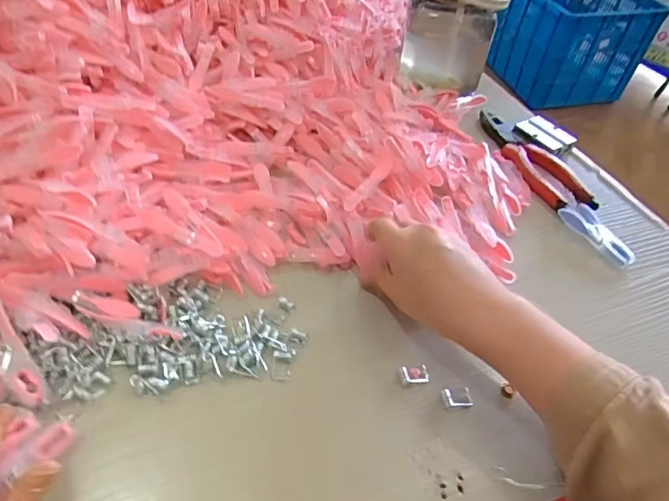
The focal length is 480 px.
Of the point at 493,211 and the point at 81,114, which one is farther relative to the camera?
the point at 493,211

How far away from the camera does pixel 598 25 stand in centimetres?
204.2

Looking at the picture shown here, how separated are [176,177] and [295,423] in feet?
0.843

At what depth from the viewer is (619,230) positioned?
0.499 m

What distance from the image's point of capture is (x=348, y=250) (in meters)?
0.440

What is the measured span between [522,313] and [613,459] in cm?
9.5

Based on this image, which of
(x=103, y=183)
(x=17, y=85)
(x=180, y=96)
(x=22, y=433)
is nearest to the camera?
(x=22, y=433)

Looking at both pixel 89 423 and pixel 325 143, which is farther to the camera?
pixel 325 143

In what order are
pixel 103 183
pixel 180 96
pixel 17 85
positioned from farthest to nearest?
pixel 180 96, pixel 17 85, pixel 103 183

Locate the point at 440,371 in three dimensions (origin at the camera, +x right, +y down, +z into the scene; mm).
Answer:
(80, 92, 368)

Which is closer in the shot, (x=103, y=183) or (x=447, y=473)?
(x=447, y=473)

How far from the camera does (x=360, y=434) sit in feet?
1.090

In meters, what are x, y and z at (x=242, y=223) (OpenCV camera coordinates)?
(-0.083, -0.024, 0.434)

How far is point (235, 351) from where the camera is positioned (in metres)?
0.366

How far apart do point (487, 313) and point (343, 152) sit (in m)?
0.254

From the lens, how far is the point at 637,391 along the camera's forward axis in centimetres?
28.5

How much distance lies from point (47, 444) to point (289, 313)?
7.37 inches

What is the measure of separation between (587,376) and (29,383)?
36.2 cm

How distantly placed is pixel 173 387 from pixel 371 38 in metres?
0.538

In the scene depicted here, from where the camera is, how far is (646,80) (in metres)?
2.378

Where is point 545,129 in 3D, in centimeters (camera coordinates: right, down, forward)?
(25.8, -14.8, 59.4)

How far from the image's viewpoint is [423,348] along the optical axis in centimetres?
38.4

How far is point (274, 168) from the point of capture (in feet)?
1.733
